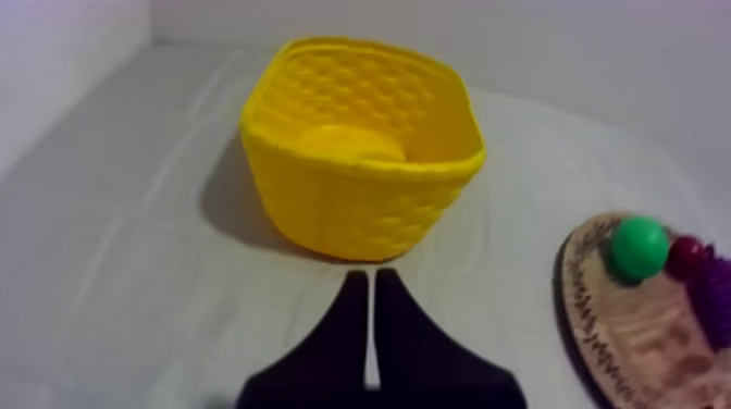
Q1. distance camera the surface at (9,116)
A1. 36.9cm

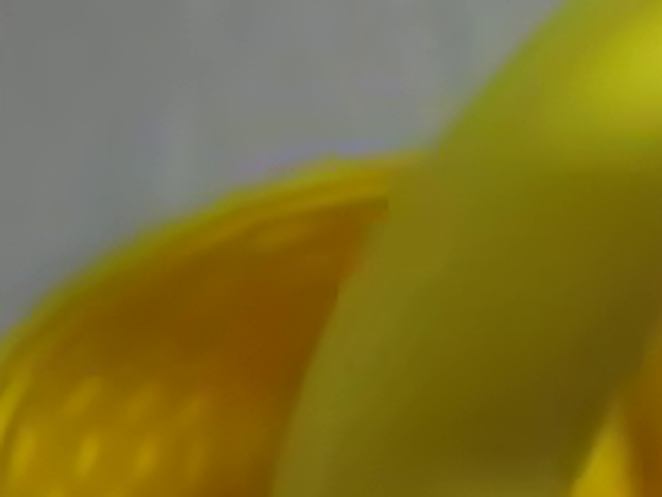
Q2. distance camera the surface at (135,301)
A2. 28.5cm

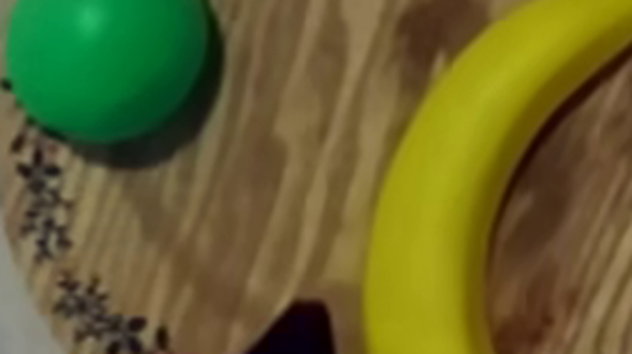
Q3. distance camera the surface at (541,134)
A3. 27.8cm

